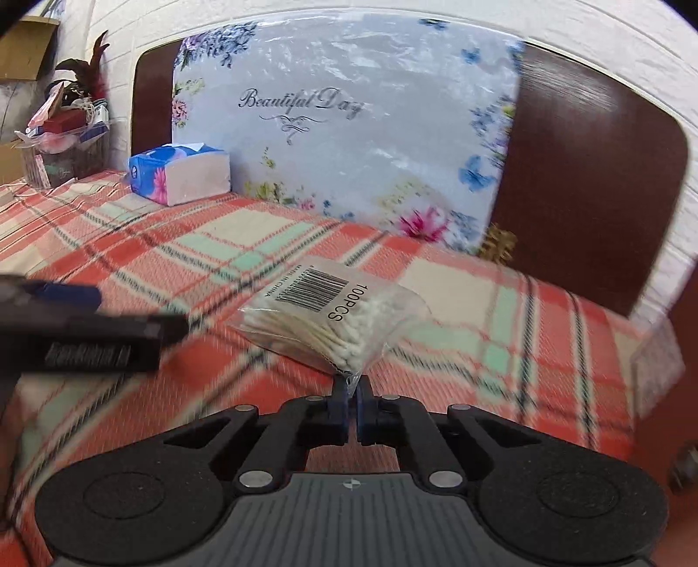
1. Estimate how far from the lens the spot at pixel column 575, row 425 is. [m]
I'd say 0.151 m.
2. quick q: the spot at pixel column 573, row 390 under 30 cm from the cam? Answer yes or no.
yes
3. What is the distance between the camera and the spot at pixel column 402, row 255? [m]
The spot at pixel column 402, row 255 sits about 0.284 m away.
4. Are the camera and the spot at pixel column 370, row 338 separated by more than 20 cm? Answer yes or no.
no
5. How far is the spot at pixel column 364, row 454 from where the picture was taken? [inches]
I'd estimate 5.2 in.
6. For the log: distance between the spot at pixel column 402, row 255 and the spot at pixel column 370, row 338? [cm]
approx 15.7 cm
